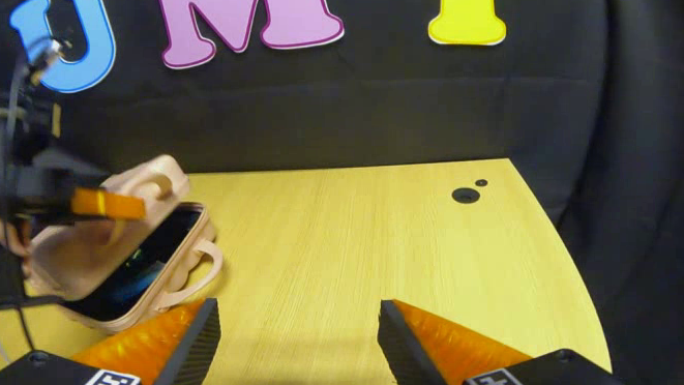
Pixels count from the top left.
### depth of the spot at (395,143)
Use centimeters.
Around 70.4 centimeters.

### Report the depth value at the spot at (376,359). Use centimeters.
35.6 centimeters.

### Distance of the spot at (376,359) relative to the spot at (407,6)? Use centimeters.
My estimate is 61.0 centimeters.

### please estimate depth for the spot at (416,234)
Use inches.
I'd say 21.9 inches.

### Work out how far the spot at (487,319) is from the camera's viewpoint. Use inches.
About 15.1 inches.

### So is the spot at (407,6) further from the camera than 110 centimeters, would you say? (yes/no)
No.

